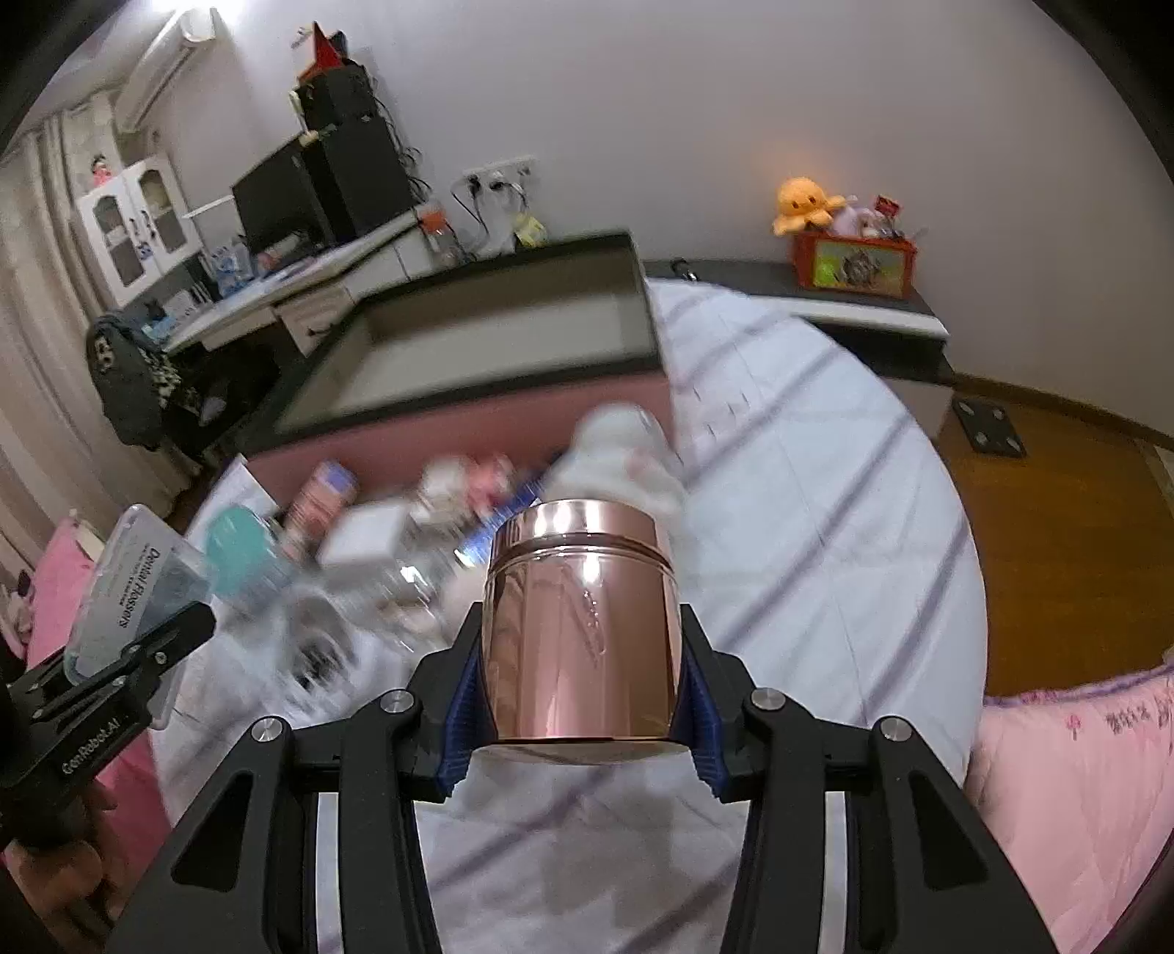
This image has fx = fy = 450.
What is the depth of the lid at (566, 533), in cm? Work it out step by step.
Real size ~ 3.9 cm
Endpoints: (495, 536), (658, 531)
Apparent size = sqrt((658 - 495)**2 + (536 - 531)**2) = 163 px
Depth = focal length * real size / apparent size = 450 * 3.9 / 163 = 10.8 cm
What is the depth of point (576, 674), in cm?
8.1
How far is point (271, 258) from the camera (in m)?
1.421
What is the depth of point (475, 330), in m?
0.380
